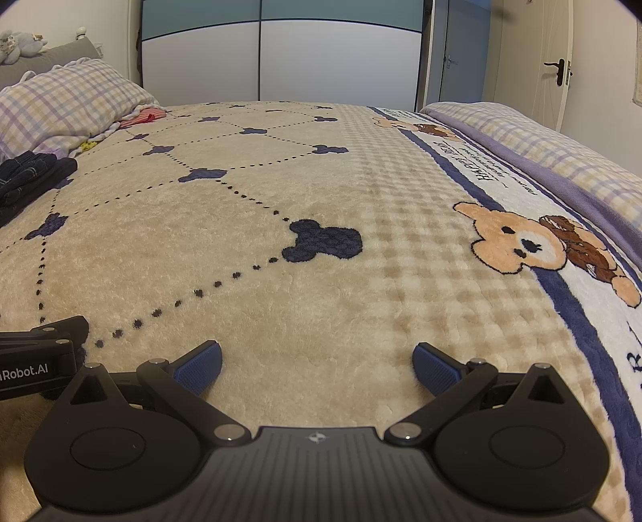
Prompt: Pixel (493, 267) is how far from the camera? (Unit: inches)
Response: 8.0 inches

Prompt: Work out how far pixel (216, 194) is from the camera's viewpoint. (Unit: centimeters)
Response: 28.7 centimeters

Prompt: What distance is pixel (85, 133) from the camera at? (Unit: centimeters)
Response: 55.7 centimeters

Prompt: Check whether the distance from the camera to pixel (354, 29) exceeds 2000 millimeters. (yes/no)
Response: no

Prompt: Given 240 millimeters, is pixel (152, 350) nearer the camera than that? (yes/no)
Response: yes

